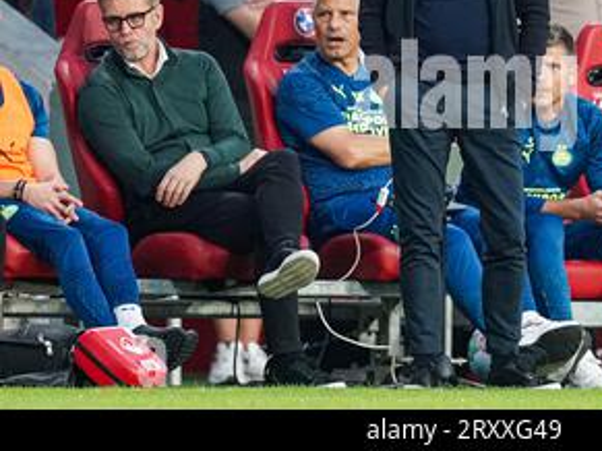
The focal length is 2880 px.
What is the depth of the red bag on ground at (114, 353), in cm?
992.2
